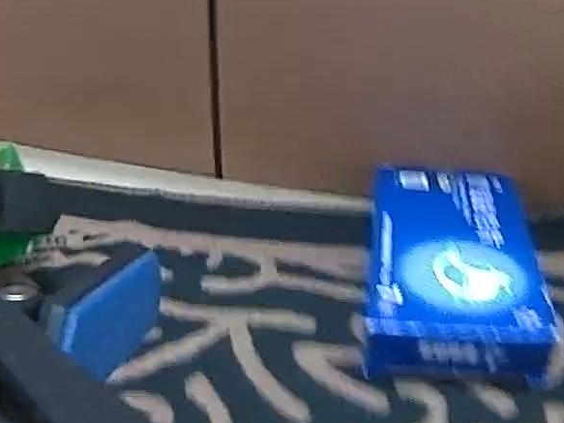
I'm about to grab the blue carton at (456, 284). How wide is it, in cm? Close to 5.4 centimetres.
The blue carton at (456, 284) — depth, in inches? 8.4 inches or so.
